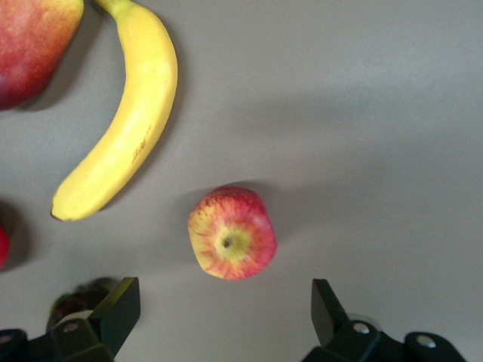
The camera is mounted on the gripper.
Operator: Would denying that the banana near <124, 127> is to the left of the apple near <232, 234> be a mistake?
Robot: yes
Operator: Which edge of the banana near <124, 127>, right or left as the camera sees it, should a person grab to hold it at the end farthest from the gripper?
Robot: left
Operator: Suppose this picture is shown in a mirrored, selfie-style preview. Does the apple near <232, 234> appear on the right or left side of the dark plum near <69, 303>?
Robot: left
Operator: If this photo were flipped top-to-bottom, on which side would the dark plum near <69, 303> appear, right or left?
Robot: left
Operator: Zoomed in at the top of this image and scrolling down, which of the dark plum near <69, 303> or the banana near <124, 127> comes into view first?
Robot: the banana
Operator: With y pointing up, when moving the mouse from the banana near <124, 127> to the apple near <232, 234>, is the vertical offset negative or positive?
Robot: negative
